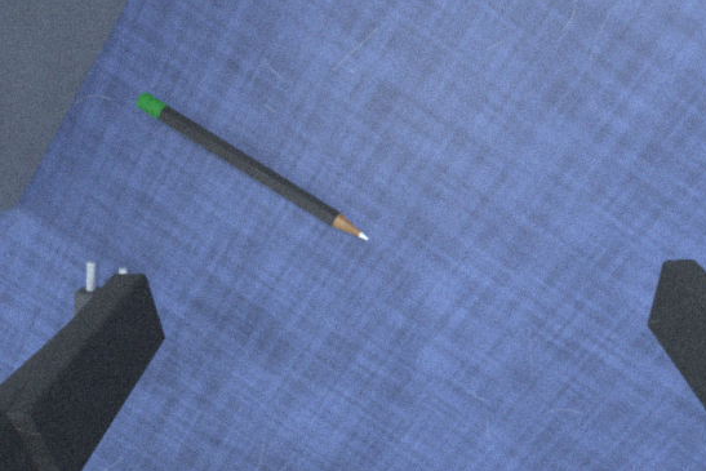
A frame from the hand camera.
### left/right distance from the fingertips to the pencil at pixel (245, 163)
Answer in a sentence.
Taken left-right from the claw, the pencil at pixel (245, 163) is located 80 mm to the left.

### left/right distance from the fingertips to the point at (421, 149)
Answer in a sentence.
Taken left-right from the claw, the point at (421, 149) is located 9 mm to the right.

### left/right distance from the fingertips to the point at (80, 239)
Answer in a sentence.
Taken left-right from the claw, the point at (80, 239) is located 185 mm to the left.

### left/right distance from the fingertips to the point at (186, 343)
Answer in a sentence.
Taken left-right from the claw, the point at (186, 343) is located 128 mm to the left.

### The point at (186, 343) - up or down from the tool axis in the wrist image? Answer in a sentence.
To point straight at the point at (186, 343), the robot's hand shifts in its camera picture down.

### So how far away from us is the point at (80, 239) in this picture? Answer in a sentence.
From the lens, the point at (80, 239) is about 281 mm away.

